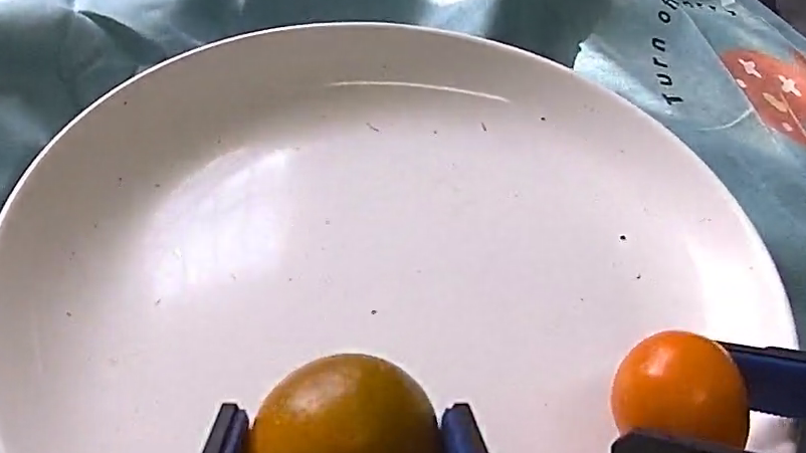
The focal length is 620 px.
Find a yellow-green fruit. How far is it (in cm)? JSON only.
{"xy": [344, 446], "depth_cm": 10.5}
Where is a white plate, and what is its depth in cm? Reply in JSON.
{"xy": [450, 206], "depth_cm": 22.5}
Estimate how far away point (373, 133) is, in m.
0.248
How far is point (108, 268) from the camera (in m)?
0.188
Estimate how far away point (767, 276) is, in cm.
17.4
